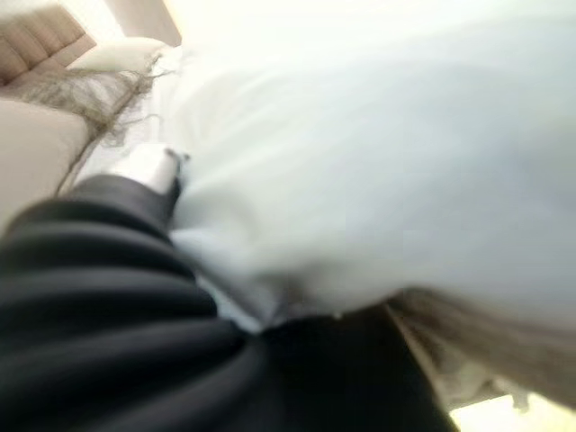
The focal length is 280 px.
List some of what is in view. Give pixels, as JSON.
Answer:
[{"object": "cloth", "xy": [360, 179]}]

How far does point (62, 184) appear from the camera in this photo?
0.664 m

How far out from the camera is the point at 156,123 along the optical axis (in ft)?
2.747

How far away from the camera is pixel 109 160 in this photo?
0.725 m
